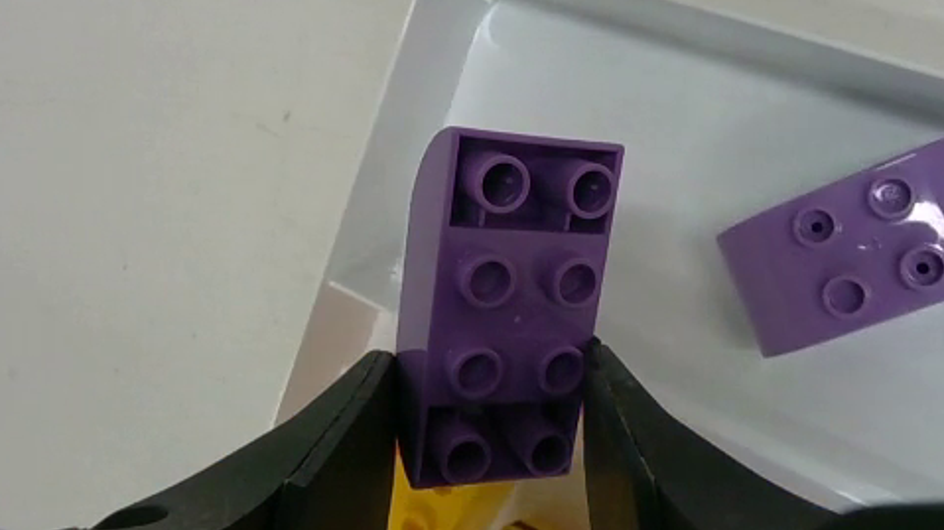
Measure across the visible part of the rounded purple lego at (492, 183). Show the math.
Physical span: about 1.1 cm
Edge pixels: (464, 183), (529, 183)
Apparent span = 529 - 464 = 65 px
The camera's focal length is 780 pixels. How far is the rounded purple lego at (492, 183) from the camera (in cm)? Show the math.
Depth = focal length * physical span / apparent span = 780 * 1.1 / 65 = 13.2 cm
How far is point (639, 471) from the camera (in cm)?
8.6
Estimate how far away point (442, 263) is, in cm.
12.7
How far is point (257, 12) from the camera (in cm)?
28.1
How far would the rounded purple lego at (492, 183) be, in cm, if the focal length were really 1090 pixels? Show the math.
Depth = focal length * physical span / apparent span = 1090 * 1.1 / 65 = 18.4 cm
